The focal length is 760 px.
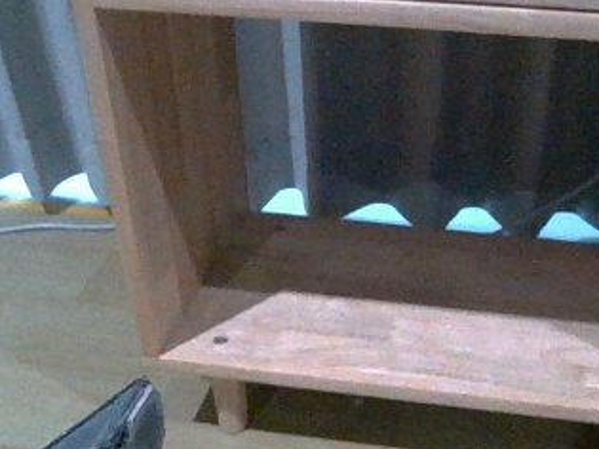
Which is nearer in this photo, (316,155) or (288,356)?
(288,356)

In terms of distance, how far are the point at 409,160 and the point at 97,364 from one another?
47.6 cm

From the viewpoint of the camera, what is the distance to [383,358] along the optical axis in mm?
705

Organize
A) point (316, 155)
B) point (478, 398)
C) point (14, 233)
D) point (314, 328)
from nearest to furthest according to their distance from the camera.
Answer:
point (478, 398), point (314, 328), point (316, 155), point (14, 233)

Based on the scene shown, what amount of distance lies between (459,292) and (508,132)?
8.25 inches

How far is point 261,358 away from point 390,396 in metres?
0.127

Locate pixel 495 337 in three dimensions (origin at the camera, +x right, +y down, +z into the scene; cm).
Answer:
(19.1, 11.0, 72.0)

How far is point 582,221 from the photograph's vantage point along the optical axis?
0.894 metres

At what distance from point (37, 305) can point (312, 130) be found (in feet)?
1.605

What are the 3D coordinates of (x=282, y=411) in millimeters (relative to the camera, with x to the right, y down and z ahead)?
(-18, 217, 880)

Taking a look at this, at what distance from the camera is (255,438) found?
83.6cm

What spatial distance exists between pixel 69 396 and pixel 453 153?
1.805 ft

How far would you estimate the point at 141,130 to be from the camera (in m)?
0.643

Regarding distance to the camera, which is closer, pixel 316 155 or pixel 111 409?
pixel 111 409

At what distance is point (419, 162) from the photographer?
0.918 meters

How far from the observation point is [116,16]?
0.580 meters

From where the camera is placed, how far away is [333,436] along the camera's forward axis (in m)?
0.834

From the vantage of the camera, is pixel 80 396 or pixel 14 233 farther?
pixel 14 233

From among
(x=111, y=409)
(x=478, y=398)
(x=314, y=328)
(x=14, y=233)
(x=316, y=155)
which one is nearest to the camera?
(x=111, y=409)

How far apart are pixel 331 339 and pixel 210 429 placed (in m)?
0.210

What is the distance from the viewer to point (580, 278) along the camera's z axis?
79.4 cm

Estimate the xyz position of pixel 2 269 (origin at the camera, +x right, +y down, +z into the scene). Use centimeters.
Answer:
(-44.3, 6.9, 120.3)

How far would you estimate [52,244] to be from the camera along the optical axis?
1250 mm
